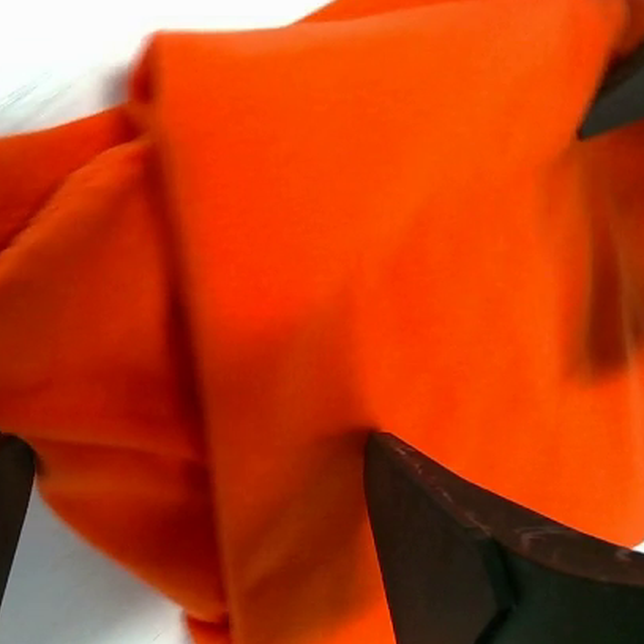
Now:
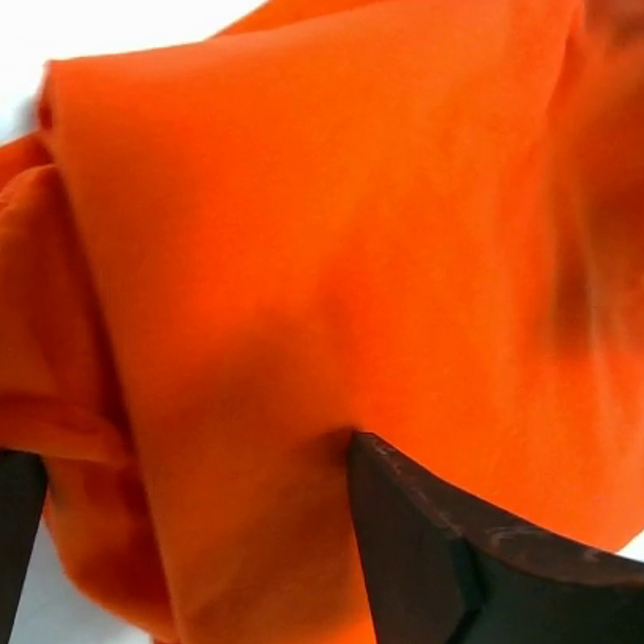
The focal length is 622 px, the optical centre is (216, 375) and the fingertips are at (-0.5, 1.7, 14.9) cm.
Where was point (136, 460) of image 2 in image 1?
[201, 428]
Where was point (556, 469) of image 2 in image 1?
[581, 464]
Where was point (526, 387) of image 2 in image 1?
[557, 386]
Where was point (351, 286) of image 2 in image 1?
[410, 277]
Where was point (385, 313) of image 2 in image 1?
[439, 305]
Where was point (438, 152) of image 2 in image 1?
[494, 147]
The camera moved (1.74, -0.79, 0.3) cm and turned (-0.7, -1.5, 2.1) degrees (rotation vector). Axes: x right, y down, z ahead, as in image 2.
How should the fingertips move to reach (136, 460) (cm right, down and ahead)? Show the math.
Same point in image 1: (201, 428)
Lens distortion: small
Corrected for the turn = (201, 428) rotated by (0.7, 1.5, -2.1) degrees = (219, 421)
Parallax in x = 219 - 136 = 83 px
Pixels from centre = 219 - 216 = 3 px
Depth = (focal length × move right - pixels from centre × move ahead) / parallax = (622 × 1.74 - 3 × 0.3) / 83 = (1082.28 - 0.9) / 83 = 1081.38 / 83 = 13.0 cm
Right of the camera = (x - centre x) × depth / focal length = (136 - 216) × 13.0 / 622 = -1.7 cm
Down from the camera = (y - centre y) × depth / focal length = (460 - 375) × 13.0 / 622 = 1.8 cm
Offset = (right, down, depth) - fingertips = (-1.7, 1.8, 13.0) - (-0.5, 1.7, 14.9) = (-1.2, 0.1, -1.9) cm
Would the fingertips close on that exact spot? maybe
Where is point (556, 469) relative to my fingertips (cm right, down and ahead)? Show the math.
Same point in image 1: (581, 464)
Lens distortion: small
Corrected for the turn = (581, 464) rotated by (0.7, 1.5, -2.1) degrees = (606, 444)
Parallax in x = 606 - 556 = 50 px
Pixels from centre = 606 - 216 = 390 px
Depth = (focal length × move right - pixels from centre × move ahead) / parallax = (622 × 1.74 - 390 × 0.3) / 50 = (1082.28 - 117) / 50 = 965.28 / 50 = 19.3 cm
Right of the camera ≈ 10.7 cm
Down from the camera ≈ 3.0 cm
Offset = (right, down, depth) - fingertips = (10.7, 3.0, 19.3) - (-0.5, 1.7, 14.9) = (11.2, 1.3, 4.4) cm
Would the fingertips close on that exact spot? no
